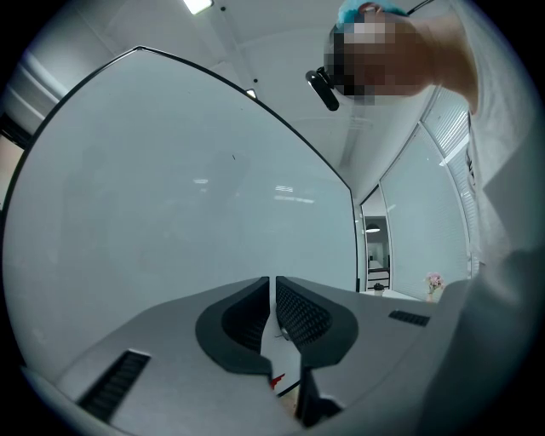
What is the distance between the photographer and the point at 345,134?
6.526 ft

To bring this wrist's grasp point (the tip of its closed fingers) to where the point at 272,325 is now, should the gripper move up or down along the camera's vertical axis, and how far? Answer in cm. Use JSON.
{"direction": "down", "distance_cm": 18.5}

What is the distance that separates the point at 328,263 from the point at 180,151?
518 mm

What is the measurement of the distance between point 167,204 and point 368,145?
8.877 feet

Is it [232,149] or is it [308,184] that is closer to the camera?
[232,149]

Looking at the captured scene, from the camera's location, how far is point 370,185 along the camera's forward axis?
1.894 m

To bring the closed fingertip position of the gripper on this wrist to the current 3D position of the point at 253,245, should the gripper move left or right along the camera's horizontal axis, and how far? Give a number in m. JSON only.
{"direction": "left", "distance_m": 0.045}

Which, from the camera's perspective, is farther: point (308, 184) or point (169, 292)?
point (308, 184)

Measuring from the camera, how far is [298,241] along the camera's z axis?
0.336 meters

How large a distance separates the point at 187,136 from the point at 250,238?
8.82 inches

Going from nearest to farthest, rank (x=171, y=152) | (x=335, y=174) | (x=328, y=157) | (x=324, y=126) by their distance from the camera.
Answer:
(x=171, y=152) → (x=335, y=174) → (x=324, y=126) → (x=328, y=157)

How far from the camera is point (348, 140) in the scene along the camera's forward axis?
7.056 feet

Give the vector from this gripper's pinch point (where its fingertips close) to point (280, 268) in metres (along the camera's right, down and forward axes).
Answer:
(0.010, 0.063, 0.171)

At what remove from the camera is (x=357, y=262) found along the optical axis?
648mm

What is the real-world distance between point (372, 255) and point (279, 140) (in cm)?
334.4

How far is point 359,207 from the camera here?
8.022 ft

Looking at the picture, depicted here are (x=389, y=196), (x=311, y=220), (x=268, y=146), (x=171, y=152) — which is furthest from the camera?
(x=389, y=196)

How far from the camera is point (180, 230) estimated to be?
0.165 metres

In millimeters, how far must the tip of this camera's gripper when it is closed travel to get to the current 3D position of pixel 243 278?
139

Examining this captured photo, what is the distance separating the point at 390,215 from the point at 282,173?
1.883 m

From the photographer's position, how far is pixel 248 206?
0.251 m

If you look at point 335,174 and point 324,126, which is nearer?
point 335,174

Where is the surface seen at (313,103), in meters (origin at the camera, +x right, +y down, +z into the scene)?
(0.647, -1.796, 1.570)

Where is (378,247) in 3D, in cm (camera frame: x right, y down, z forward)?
(247.4, 69.4, 246.5)

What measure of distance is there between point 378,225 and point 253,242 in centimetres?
322.9

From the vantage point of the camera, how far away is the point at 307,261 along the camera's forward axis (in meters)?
0.350

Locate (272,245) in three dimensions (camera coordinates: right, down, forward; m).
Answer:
(0.001, 0.061, 0.276)
